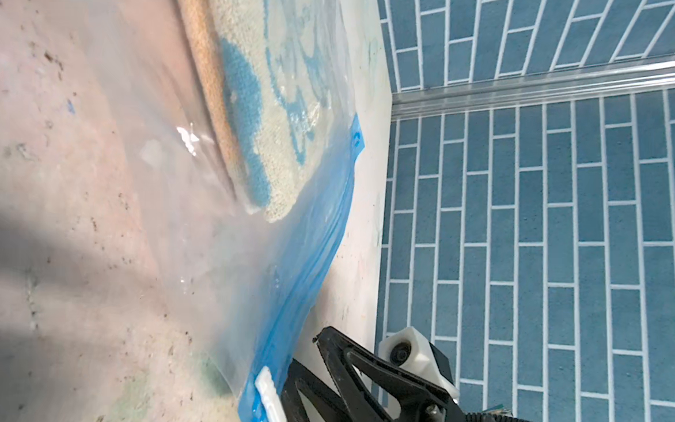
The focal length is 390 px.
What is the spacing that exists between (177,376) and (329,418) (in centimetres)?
9.6

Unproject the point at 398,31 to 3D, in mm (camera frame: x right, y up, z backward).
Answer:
(87, 251, -672)

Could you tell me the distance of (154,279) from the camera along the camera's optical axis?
0.13 meters

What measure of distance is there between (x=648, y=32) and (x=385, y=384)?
0.70 m

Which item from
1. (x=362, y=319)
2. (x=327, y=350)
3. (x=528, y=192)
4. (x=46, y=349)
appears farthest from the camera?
(x=528, y=192)

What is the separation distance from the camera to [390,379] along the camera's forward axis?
0.20 meters

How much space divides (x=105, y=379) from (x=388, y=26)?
0.65m

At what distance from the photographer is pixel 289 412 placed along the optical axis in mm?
186

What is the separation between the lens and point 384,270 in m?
0.71

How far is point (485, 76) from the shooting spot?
754 millimetres

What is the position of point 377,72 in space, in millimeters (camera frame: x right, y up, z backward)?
(49, 170, -582)

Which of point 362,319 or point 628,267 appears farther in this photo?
point 628,267

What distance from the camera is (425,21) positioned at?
2.148 feet

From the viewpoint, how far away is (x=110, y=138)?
4.50 inches

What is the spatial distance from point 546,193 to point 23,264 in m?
0.74

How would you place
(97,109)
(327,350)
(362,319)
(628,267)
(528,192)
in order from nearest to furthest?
(97,109), (327,350), (362,319), (628,267), (528,192)

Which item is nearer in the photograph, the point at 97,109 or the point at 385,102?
the point at 97,109

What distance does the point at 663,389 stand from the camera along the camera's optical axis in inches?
22.13

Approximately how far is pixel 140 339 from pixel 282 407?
8.3 centimetres

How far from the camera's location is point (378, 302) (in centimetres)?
69.5

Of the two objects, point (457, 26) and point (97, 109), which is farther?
point (457, 26)

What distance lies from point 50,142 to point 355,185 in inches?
14.60

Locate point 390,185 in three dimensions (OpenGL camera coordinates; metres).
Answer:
(0.095, 0.037, -0.767)
